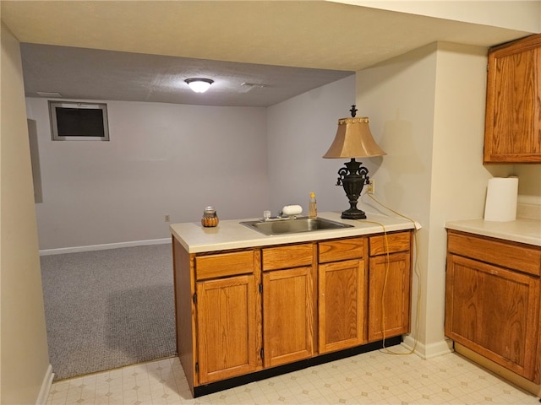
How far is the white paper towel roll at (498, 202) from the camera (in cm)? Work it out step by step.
Edges: (501, 177), (501, 222)
Actual size ≈ 28.4 cm
Apparent size = 222 - 177 = 45 px
Focal length ≈ 370 px
Depth = focal length * actual size / apparent size = 370 * 28.4 / 45 = 233.5 cm
